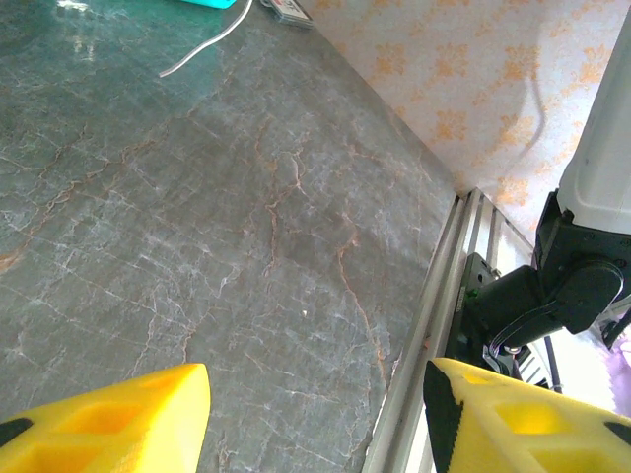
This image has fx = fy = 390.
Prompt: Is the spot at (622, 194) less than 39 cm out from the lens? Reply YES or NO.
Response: YES.

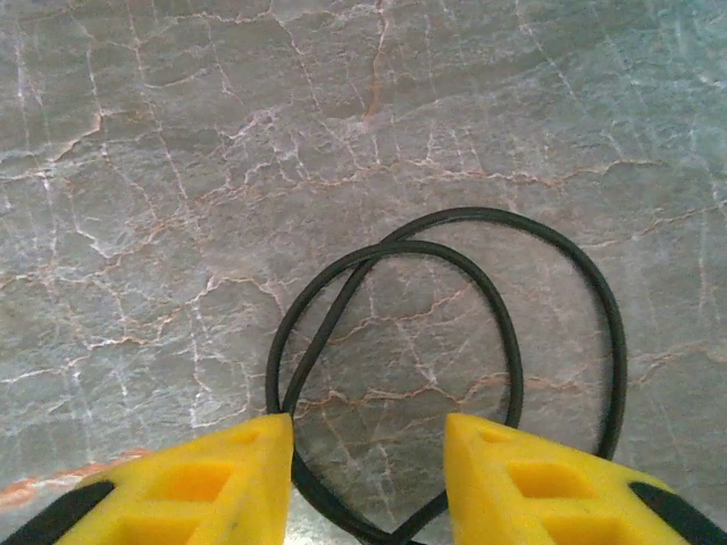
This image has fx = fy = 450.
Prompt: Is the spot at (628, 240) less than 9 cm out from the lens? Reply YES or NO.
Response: NO.

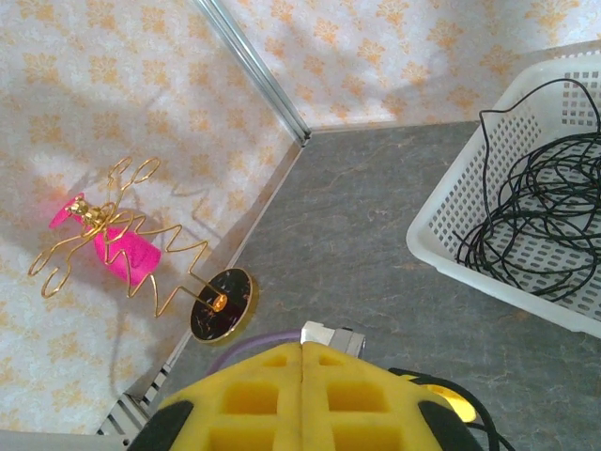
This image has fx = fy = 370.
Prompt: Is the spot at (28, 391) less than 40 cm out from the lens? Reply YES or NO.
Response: NO.

